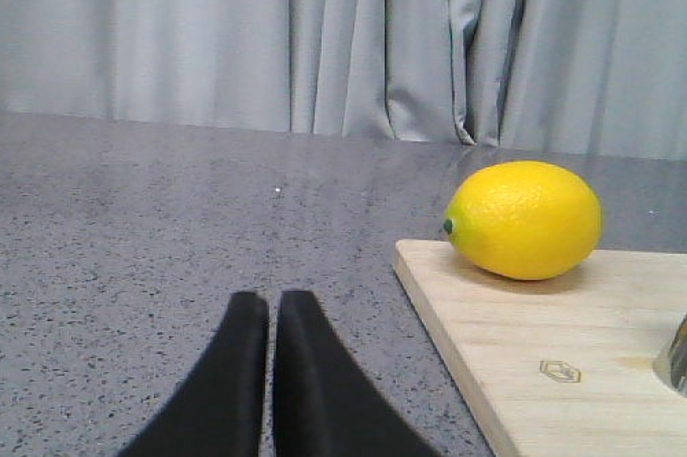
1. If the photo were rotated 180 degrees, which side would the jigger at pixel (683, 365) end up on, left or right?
Left
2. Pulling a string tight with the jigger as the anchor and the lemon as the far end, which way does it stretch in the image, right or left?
Left
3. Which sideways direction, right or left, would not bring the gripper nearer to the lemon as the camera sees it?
Left
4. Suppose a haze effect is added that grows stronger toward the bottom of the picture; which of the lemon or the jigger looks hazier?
The jigger
